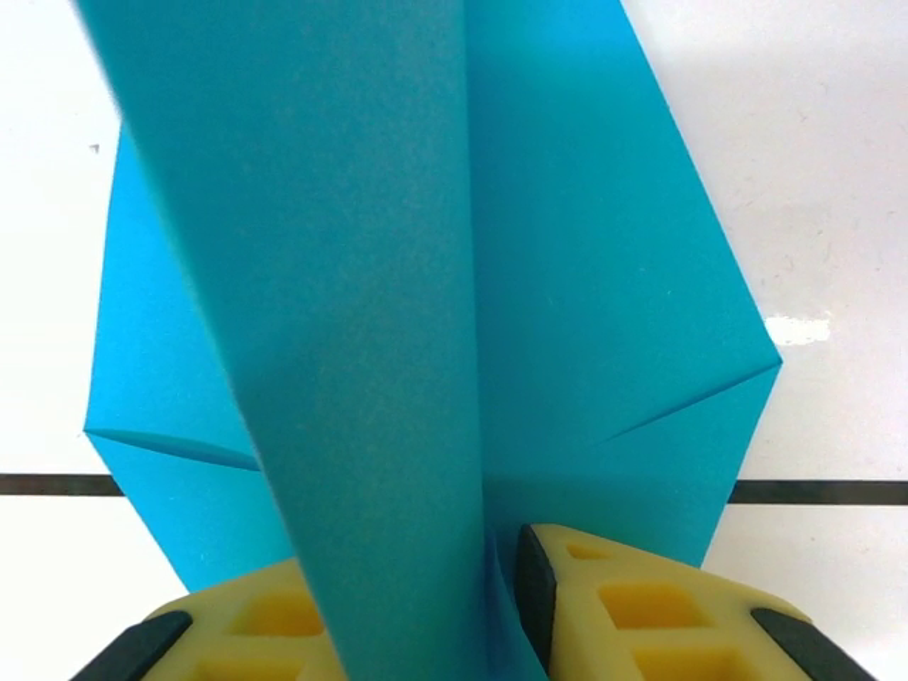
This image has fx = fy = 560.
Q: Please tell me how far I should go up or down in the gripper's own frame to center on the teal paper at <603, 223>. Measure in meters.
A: Around 0.053 m up, I think.
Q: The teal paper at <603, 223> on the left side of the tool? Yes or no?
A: no
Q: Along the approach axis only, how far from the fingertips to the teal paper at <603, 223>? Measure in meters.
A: Still 0.011 m.
